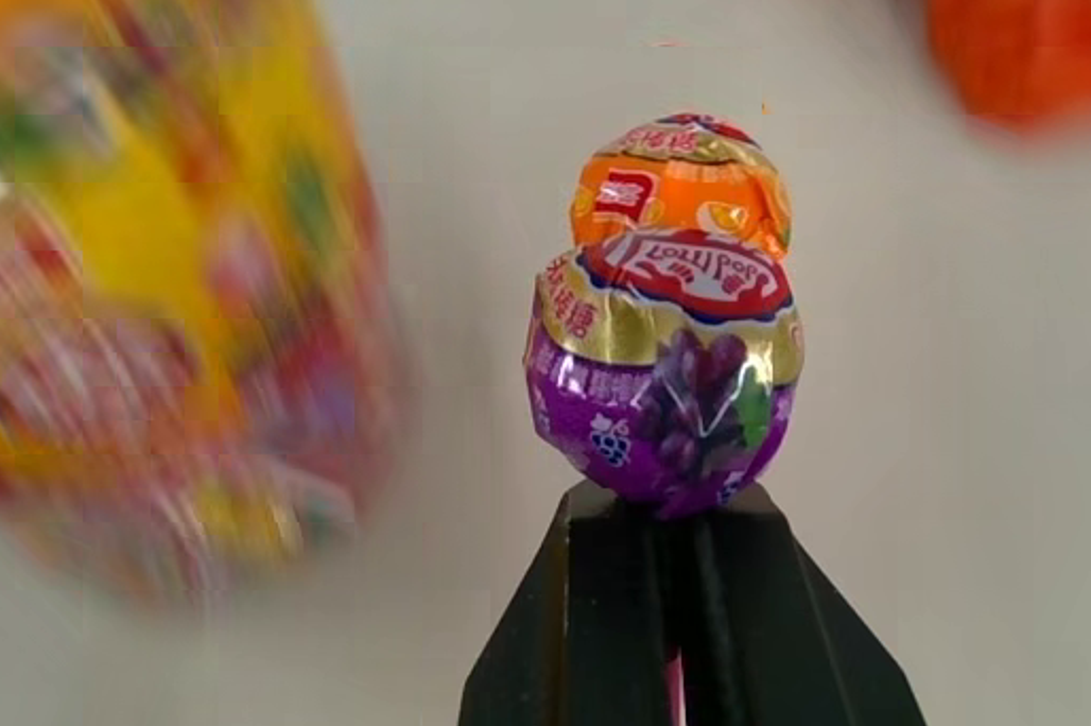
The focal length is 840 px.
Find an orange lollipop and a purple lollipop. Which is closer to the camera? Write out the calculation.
Orange lollipop: at (682, 183), depth: about 10.8 cm
Purple lollipop: at (665, 366), depth: about 7.5 cm
Depths: 7.5 < 10.8
Closer: purple lollipop
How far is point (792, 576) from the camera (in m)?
0.073
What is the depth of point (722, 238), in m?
0.086
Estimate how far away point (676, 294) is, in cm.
7.8
